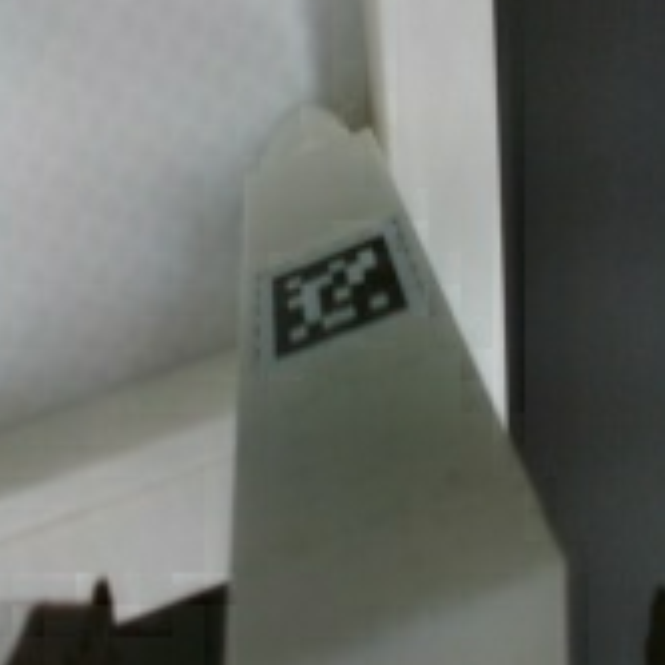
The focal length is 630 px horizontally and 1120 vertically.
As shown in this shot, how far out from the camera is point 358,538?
6.5cm

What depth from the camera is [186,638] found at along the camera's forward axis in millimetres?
205

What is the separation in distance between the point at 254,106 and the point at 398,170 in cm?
4.3

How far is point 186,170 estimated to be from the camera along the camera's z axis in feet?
0.565

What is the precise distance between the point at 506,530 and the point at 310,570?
1.9cm

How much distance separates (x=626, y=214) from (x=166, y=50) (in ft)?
0.456

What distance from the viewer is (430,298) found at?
94 millimetres

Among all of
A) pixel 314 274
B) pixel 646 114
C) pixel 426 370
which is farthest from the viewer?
pixel 646 114

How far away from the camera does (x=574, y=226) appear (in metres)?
0.193

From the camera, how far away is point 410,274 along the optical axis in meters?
0.101

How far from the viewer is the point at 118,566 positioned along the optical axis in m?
0.169

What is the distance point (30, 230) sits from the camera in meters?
0.170

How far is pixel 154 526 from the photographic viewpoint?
0.168m

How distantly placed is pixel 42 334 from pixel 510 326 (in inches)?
5.43

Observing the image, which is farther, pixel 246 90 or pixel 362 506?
pixel 246 90

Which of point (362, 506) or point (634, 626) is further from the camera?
point (634, 626)

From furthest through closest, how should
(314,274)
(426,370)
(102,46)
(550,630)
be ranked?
(102,46), (314,274), (426,370), (550,630)

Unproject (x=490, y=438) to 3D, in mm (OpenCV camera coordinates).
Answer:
(18, 7, 70)

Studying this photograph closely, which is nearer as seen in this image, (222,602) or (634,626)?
(222,602)

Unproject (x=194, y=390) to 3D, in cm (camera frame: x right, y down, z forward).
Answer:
(-3.8, 0.9, 17.3)

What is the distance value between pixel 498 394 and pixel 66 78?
4.85 inches

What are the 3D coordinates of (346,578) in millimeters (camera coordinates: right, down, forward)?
(1, 14, 62)

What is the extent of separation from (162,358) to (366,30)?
0.077 metres
